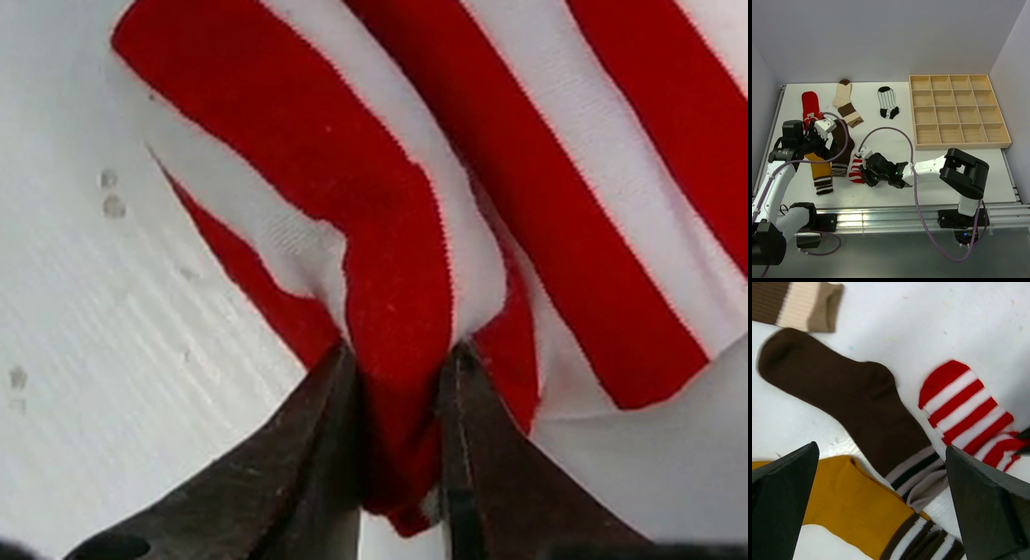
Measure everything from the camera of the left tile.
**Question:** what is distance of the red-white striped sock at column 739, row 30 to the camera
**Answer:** 147 millimeters.

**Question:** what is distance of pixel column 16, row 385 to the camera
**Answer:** 189 millimeters.

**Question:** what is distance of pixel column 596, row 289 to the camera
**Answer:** 150 millimeters.

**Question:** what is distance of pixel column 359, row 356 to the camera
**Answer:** 136 millimeters.

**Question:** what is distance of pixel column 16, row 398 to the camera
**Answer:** 189 millimeters.

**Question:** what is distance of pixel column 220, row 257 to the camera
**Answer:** 151 millimeters.

